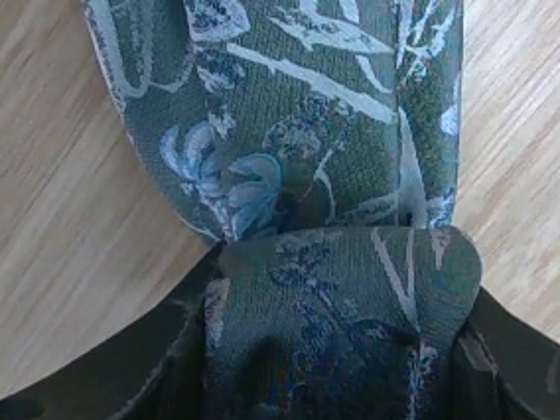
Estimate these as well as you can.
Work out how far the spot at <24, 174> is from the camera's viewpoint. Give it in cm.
Somewhere near 14 centimetres.
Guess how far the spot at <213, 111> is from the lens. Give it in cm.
13 centimetres.
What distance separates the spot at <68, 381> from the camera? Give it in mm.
Its depth is about 81 millimetres.
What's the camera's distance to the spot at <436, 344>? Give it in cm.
9 centimetres from the camera.
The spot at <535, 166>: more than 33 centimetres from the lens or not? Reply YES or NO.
NO.
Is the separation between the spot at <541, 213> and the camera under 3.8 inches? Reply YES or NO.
NO.
